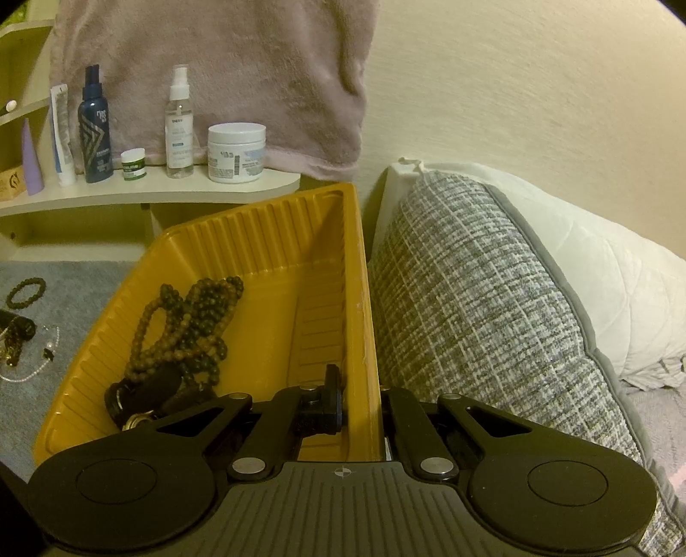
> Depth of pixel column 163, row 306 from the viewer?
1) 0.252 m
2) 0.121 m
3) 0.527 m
1
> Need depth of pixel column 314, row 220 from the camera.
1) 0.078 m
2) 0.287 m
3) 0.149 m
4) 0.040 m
2
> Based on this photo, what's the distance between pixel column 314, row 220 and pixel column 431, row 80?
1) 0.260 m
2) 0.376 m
1
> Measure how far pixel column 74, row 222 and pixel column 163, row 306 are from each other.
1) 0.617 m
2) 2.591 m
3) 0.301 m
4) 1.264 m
3
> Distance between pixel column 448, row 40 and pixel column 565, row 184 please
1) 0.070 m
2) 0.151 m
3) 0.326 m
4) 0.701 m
3
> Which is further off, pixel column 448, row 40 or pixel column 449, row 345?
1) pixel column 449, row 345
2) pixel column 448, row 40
2
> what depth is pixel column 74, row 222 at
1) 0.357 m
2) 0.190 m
1
